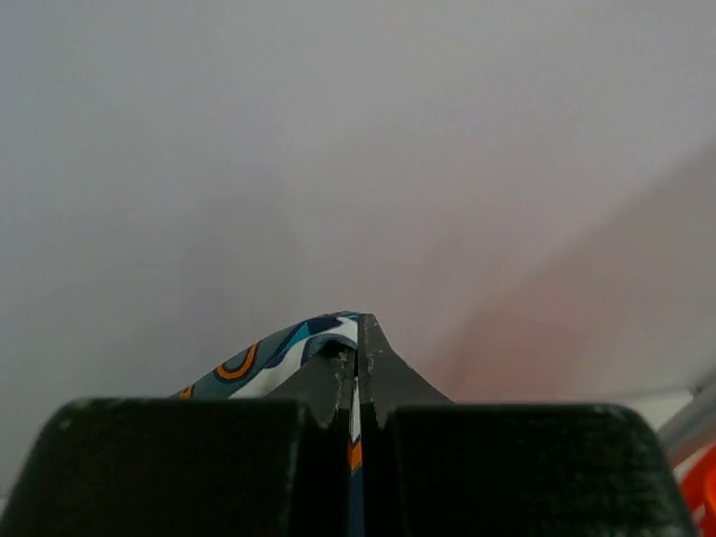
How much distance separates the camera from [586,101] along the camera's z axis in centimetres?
35.8

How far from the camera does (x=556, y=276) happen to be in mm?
486

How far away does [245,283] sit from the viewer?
40.1 centimetres

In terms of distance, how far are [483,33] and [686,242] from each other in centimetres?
37.1

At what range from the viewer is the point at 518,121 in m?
0.356

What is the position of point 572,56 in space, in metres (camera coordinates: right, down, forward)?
(0.166, -0.165, 0.333)

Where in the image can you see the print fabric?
(269, 358)

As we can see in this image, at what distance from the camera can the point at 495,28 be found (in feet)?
1.011

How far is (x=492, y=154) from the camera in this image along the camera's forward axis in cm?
37.0

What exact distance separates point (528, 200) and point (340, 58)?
0.719 feet

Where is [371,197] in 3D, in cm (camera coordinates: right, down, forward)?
(1.2, -6.2, 37.2)

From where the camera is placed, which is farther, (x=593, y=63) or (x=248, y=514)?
(x=593, y=63)

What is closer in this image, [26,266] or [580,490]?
[580,490]

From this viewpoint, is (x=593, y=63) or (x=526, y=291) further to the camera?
(x=526, y=291)

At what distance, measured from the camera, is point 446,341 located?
0.512m

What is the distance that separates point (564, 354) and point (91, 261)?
0.567 m

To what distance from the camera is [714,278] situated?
553mm

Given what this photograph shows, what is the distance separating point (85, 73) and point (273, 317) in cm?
24.9
